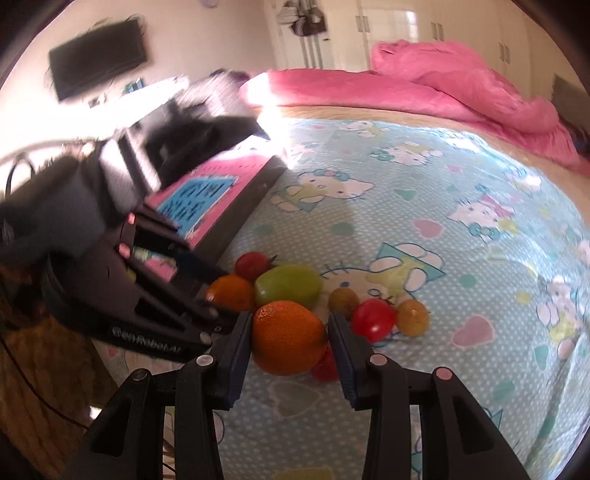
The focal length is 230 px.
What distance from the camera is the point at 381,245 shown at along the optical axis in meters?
0.20

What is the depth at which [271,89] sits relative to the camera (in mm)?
675

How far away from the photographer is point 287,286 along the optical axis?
158mm

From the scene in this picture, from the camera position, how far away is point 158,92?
993mm

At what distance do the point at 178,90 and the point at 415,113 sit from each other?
1496 mm

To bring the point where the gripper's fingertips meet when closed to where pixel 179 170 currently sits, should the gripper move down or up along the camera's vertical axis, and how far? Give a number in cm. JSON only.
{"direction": "up", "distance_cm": 6.4}

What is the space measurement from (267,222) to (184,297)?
0.15 meters

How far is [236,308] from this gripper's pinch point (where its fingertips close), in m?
0.05

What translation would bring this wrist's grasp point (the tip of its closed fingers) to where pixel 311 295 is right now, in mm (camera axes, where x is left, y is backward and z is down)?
(-12, -30, -10)

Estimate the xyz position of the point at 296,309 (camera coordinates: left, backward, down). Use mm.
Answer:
(-2, -112, 26)

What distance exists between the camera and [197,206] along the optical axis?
282 millimetres

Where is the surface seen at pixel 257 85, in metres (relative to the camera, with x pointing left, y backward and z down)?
(0.141, -0.709, -0.697)

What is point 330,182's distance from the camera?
280 mm

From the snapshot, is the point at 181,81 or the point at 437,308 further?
the point at 181,81

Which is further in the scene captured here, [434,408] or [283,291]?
[283,291]

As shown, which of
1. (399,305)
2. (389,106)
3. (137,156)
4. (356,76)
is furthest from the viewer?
(356,76)

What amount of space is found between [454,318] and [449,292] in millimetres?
24

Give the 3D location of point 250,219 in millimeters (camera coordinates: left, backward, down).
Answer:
(48, -254, -44)

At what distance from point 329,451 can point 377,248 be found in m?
0.17

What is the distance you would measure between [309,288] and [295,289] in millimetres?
10

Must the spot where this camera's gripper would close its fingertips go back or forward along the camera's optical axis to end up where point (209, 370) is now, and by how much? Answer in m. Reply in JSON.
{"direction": "back", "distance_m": 0.059}

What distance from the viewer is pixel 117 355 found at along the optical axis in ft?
0.55

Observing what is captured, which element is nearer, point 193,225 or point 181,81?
point 193,225

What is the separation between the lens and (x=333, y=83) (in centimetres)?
59.0

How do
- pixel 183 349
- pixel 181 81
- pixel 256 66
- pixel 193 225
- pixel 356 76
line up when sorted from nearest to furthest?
1. pixel 183 349
2. pixel 193 225
3. pixel 356 76
4. pixel 181 81
5. pixel 256 66

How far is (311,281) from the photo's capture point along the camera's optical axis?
6.39 inches

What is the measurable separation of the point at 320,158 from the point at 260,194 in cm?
12.5
